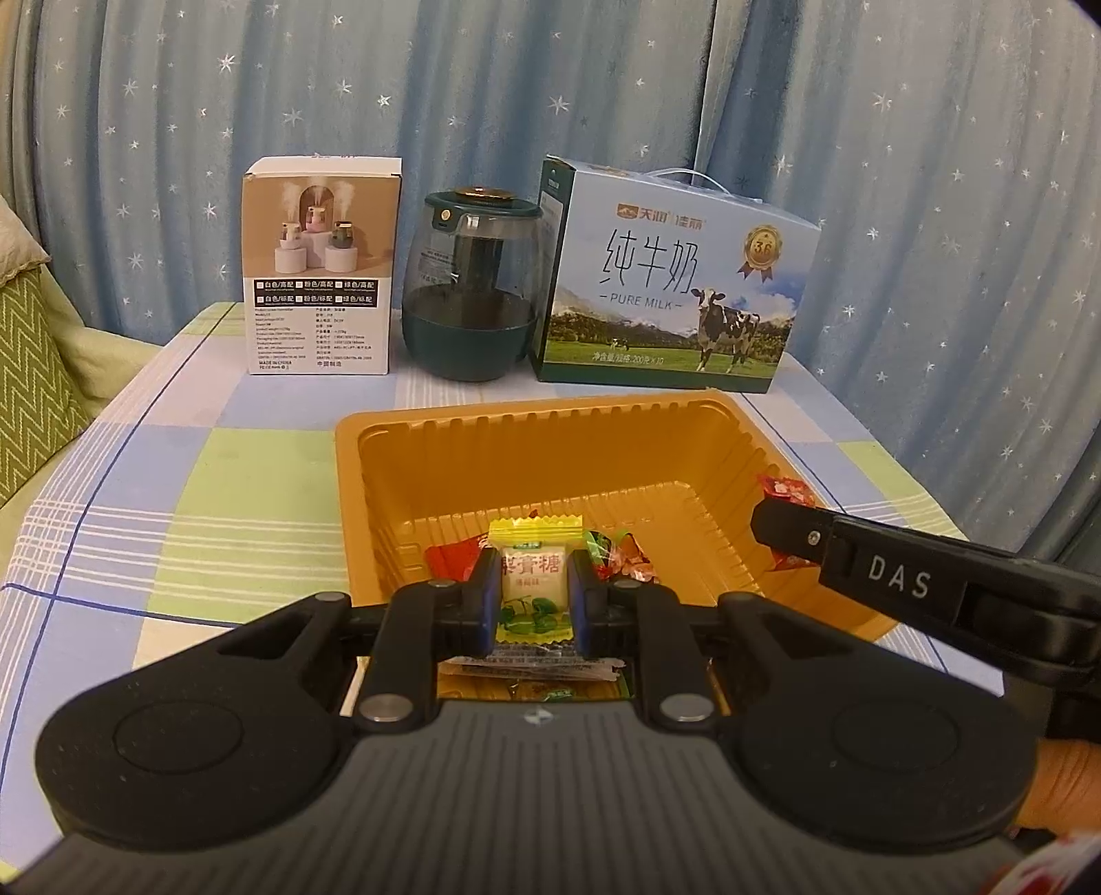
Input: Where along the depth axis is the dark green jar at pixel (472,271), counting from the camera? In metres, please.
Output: Maybe 0.408 metres.
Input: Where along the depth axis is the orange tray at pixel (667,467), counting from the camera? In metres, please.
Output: Maybe 0.365 metres.
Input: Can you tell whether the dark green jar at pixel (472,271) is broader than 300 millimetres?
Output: no
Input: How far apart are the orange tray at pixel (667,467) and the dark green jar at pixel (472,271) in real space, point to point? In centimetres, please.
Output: approx 22.1 centimetres
